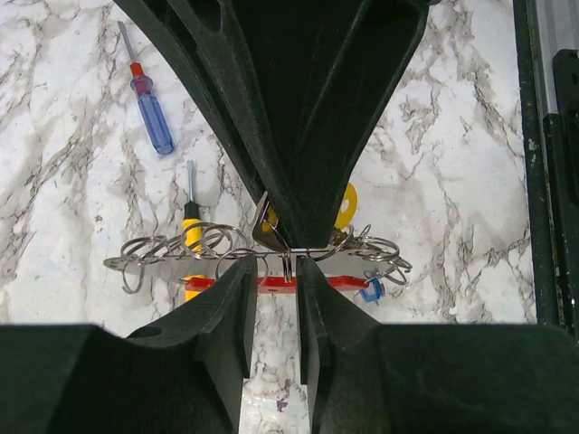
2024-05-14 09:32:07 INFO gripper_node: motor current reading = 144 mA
Query: Tell me if the blue-and-red screwdriver seen at (153,108) is beyond 90 cm from the camera.
Result: nope
Query: Work out how far the blue-and-red screwdriver seen at (153,108) is from point (44,278).
Result: 19.6 cm
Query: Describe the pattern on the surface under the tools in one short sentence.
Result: It has a marble pattern with grey veins on white.
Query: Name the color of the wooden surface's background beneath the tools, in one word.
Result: White, but it's marble-patterned, not wooden.
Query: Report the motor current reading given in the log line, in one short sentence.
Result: The motor current reading is 144 mA.
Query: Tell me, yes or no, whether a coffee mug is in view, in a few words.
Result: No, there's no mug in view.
